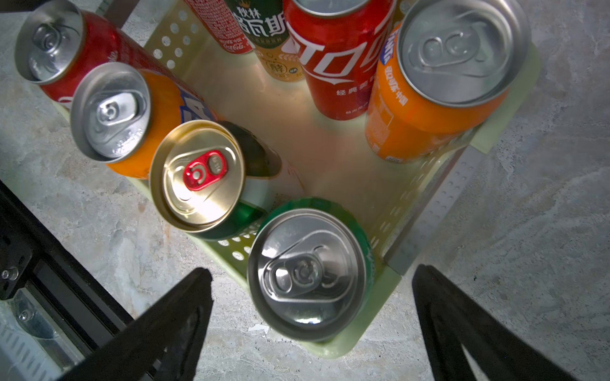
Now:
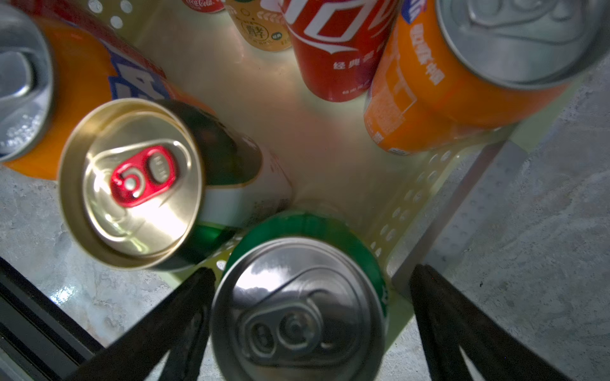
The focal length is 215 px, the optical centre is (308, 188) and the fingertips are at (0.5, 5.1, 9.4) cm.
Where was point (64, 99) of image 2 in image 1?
[155, 122]
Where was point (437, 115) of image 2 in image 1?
[410, 127]
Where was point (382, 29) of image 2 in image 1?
[371, 66]
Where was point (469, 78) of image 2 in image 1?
[423, 101]
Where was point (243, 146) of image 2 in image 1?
[269, 152]
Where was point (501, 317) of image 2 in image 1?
[496, 310]
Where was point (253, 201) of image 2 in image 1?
[275, 192]
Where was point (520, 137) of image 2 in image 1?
[478, 143]
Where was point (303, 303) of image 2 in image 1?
[311, 255]
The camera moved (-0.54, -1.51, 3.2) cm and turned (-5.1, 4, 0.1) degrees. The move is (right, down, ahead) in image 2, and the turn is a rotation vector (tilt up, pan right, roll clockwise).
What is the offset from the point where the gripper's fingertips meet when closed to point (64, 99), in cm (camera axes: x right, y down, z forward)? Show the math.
Match in image 1: (155, 122)
Lens distortion: small
With the camera's turn undone = (155, 122) rotated by (5.1, -4, -0.1) degrees = (125, 96)
Disparity in x = 125 − 64 = 61 px
Pixels from centre = 125 − 308 = -183 px
Depth = (focal length × move right − pixels from centre × move ahead) / disparity = (215 × (-0.54) − (-183) × 3.2) / 61 = (-116.1 − (-585.6)) / 61 = 469.5 / 61 = 7.7 cm
Right of the camera ≈ -8.8 cm
Down from the camera ≈ -3.0 cm
From the fingertips = (right, down, depth) − fingertips = (-8.8, -3.0, 7.7) − (0.5, 5.1, 9.4) = (-9.3, -8.1, -1.7) cm
Is that point where the fingertips would close? no
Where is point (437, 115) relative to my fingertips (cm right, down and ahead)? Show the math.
Match in image 1: (410, 127)
Lens distortion: small
With the camera's turn undone = (410, 127) rotated by (5.1, -4, -0.1) degrees = (395, 108)
Disparity in x = 395 − 437 = -42 px
Pixels from centre = 395 − 308 = 87 px
Depth = (focal length × move right − pixels from centre × move ahead) / disparity = (215 × (-0.54) − 87 × 3.2) / (-42) = (-116.1 − 278.4) / (-42) = -394.5 / (-42) = 9.4 cm
Right of the camera ≈ 5.6 cm
Down from the camera ≈ -3.0 cm
From the fingertips = (right, down, depth) − fingertips = (5.6, -3.0, 9.4) − (0.5, 5.1, 9.4) = (5.1, -8.1, 0.0) cm
Is that point where the fingertips would close? no
